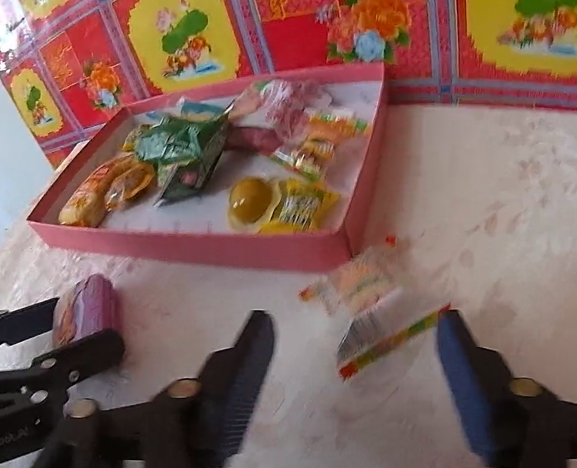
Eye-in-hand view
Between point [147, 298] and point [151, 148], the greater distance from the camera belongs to point [151, 148].
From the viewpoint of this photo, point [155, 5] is 261mm away.
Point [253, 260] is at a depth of 182mm.
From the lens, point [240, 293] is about 184mm away.
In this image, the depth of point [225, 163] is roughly 266mm.
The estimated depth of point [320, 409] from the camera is 133mm.
